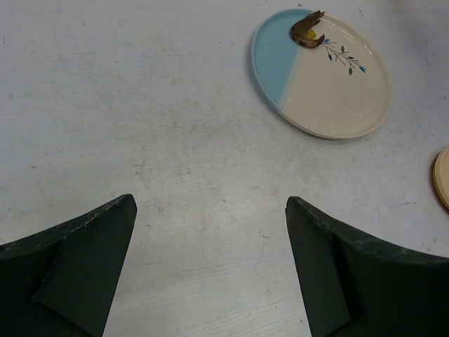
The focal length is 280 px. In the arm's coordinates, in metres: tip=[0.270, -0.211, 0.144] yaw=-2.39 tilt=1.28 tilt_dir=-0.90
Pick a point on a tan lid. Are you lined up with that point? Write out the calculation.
Tan lid: at (442, 163)
Where the gripper would land, going straight down: (180, 237)
Gap right in the picture ≈ 0.340 m
Gap up in the picture ≈ 0.106 m
Picture right, in the arm's axes = (cos(yaw), sin(yaw)) = (cos(-2.39), sin(-2.39)) = (-0.731, -0.683)
Picture up, in the arm's axes = (-sin(yaw), cos(yaw)) = (0.683, -0.731)
Move = gap right × picture right + gap up × picture up = 0.340 × (-0.731, -0.683) + 0.106 × (0.683, -0.731) = (-0.176, -0.310) m
Target = tip + move = (0.270, -0.211) + (-0.176, -0.310) = (0.094, -0.521) m
Length of the move = √((-0.176)² + (-0.310)²) = 0.356 m
Lined up (within 0.02 m)? 0.356 ≥ 0.02, so no
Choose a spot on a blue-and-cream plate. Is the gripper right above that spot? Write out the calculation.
Blue-and-cream plate: at (331, 89)
Where the gripper would land, going straight down: (180, 237)
Gap right in the picture ≈ 0.189 m
Gap up in the picture ≈ 0.199 m
Picture right, in the arm's axes = (cos(yaw), sin(yaw)) = (cos(-2.39), sin(-2.39)) = (-0.731, -0.683)
Picture up, in the arm's axes = (-sin(yaw), cos(yaw)) = (0.683, -0.731)
Move = gap right × picture right + gap up × picture up = 0.189 × (-0.731, -0.683) + 0.199 × (0.683, -0.731) = (-0.002, -0.275) m
Target = tip + move = (0.270, -0.211) + (-0.002, -0.275) = (0.268, -0.486) m
Length of the move = √((-0.002)² + (-0.275)²) = 0.275 m
Lined up (within 0.02 m)? 0.275 ≥ 0.02, so no
